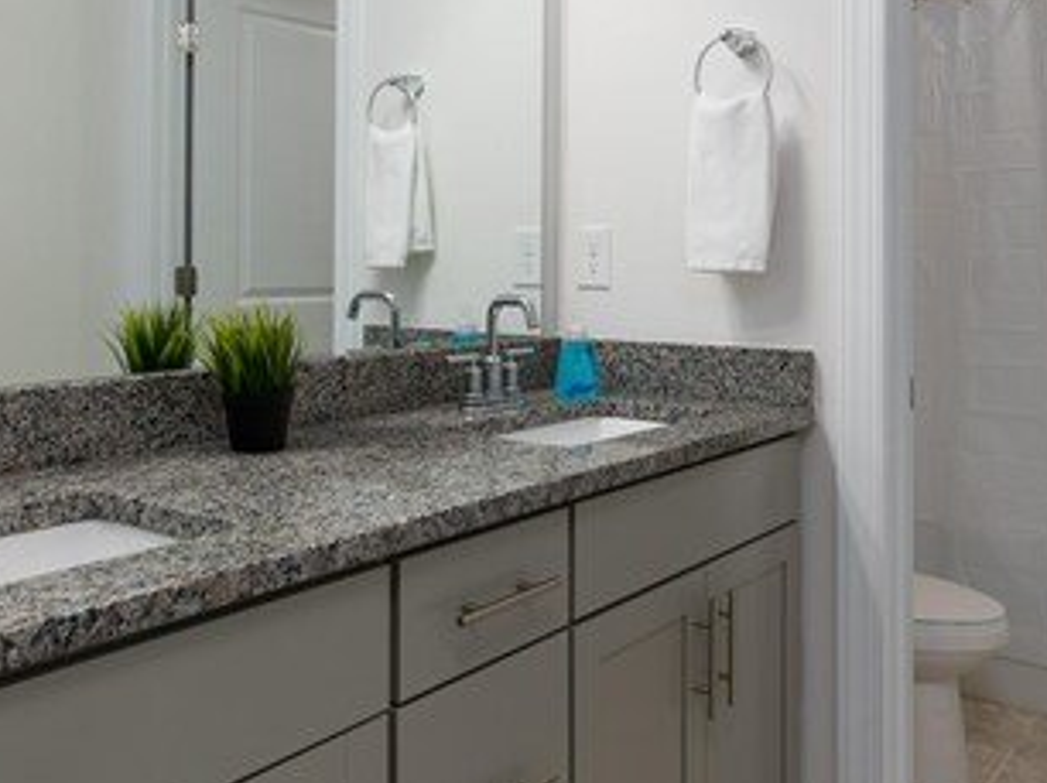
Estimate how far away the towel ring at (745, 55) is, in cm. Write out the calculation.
Opposite edges: (693, 64), (773, 64)
Real span ≈ 14.5 cm
Span in pixels = 773 - 693 = 80 px
Focal length ≈ 1070 px
Distance from the camera = focal length · real span / span in pixels = 1070 · 14.5 / 80 = 193.9 cm
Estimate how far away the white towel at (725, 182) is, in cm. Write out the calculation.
Opposite edges: (733, 93), (727, 274)
Real span ≈ 32.0 cm
Span in pixels = √((733 - 727)² + (274 - 93)²) = 181 px
Distance from the camera = focal length · real span / span in pixels = 1070 · 32.0 / 181 = 189.2 cm
